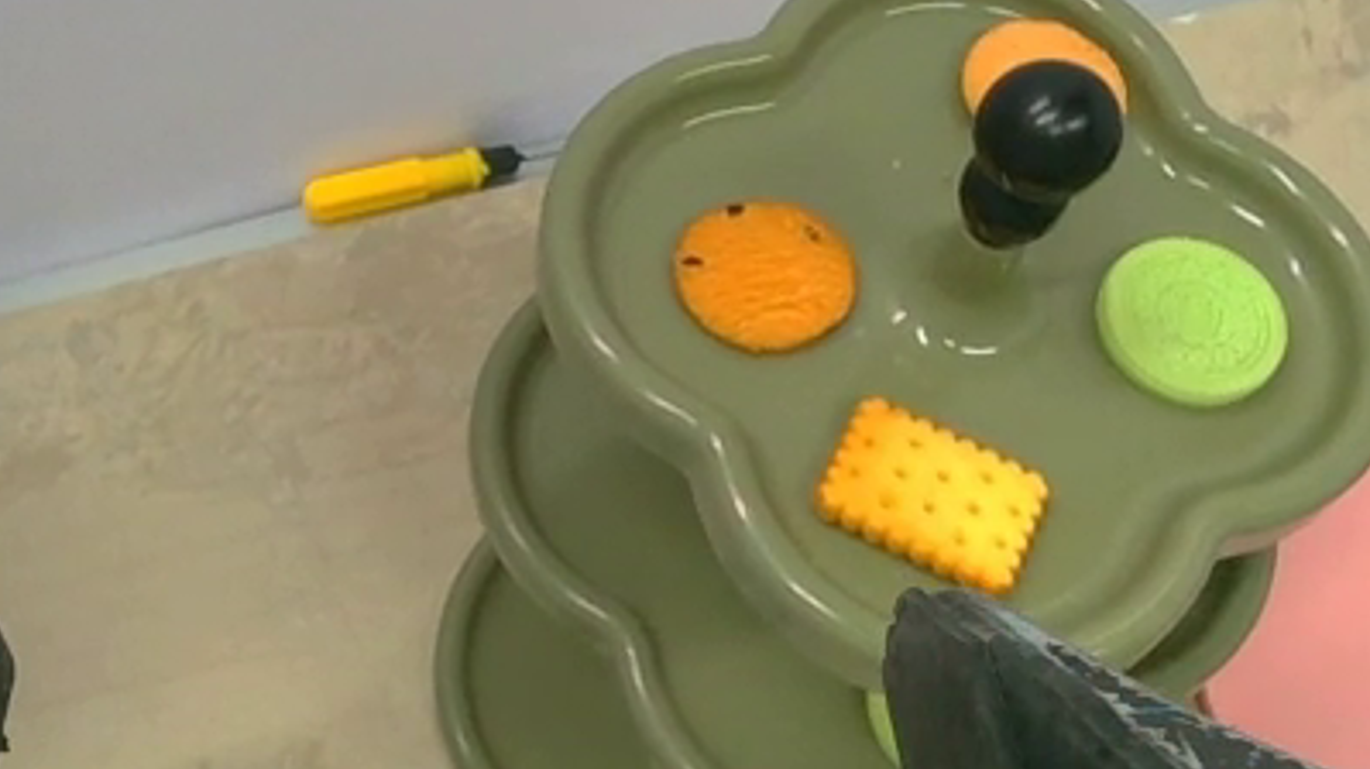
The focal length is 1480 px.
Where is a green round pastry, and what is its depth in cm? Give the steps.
Pixel: (1186, 310)
Edge pixels: (1124, 255), (1258, 389)
Size in pixels = √((1258 - 1124)² + (389 - 255)²) = 190 px
Actual size ≈ 4.4 cm
Distance = focal length · actual size / size in pixels = 1480 · 4.4 / 190 = 34.3 cm
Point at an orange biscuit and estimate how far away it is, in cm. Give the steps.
Pixel: (763, 259)
Edge pixels: (674, 278), (853, 278)
Size in pixels = 853 - 674 = 179 px
Actual size ≈ 4.3 cm
Distance = focal length · actual size / size in pixels = 1480 · 4.3 / 179 = 35.6 cm
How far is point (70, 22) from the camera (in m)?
0.56
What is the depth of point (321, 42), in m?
0.61
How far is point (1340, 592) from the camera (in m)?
0.58
